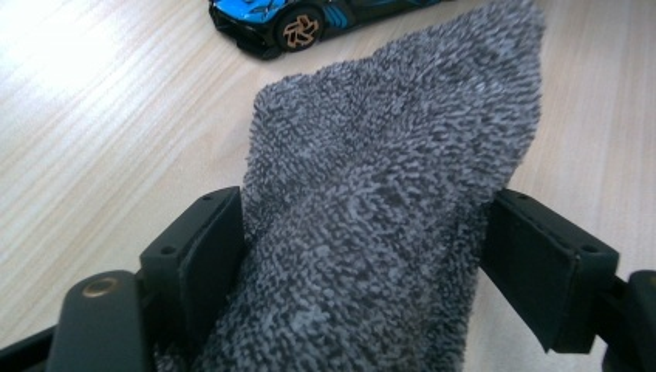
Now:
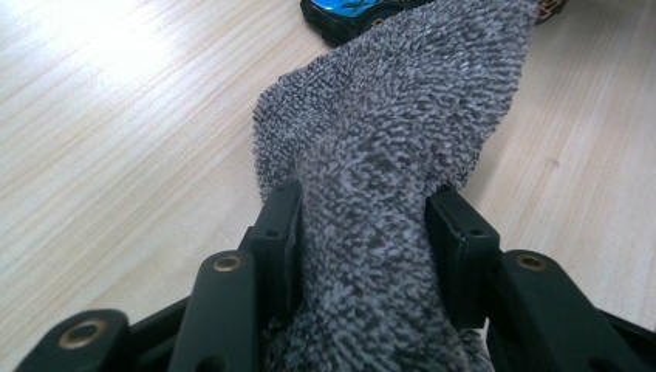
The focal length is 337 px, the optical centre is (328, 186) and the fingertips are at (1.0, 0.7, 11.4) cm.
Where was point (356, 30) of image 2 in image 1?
[271, 36]
